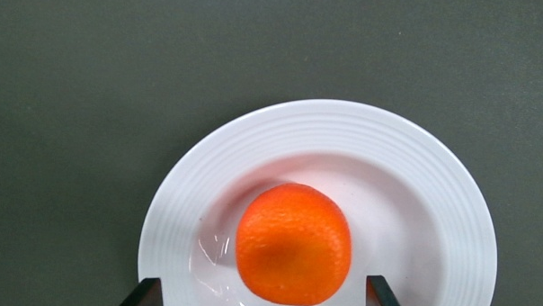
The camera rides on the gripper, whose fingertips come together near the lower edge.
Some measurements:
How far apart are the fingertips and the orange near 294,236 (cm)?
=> 3.3 cm.
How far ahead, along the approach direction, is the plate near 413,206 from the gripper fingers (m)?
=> 0.055 m ahead.
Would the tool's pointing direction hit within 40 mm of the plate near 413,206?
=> no
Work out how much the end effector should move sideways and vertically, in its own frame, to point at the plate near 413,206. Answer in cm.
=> The gripper should go 8.9 cm right and 3.3 cm up.
